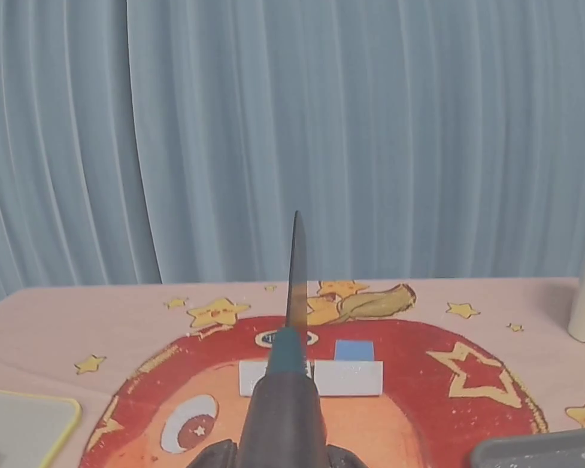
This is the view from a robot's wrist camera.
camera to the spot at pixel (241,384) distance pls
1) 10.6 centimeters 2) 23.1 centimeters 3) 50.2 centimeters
2
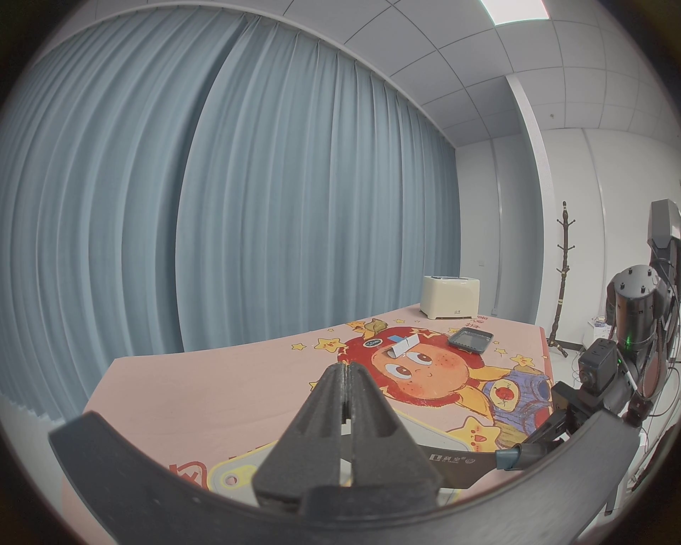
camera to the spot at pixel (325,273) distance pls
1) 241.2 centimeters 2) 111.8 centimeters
2
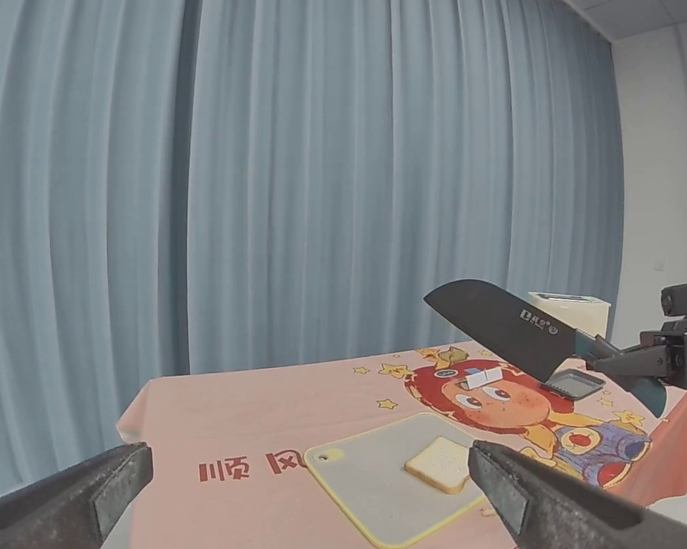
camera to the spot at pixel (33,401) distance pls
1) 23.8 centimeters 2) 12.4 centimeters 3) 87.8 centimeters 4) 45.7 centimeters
3
